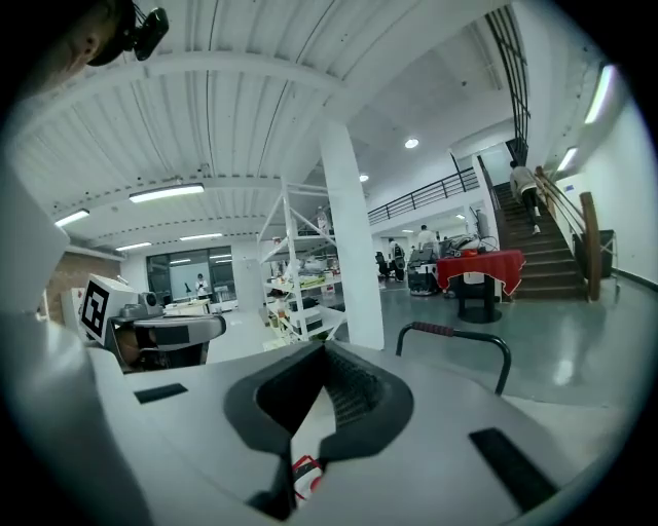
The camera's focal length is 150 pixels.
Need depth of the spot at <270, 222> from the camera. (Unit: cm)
188.6
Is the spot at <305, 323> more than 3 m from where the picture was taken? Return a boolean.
False
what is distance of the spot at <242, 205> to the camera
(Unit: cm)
333.7
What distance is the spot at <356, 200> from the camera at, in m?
1.303
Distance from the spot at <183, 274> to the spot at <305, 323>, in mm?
5822
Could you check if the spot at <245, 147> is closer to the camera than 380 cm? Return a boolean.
True
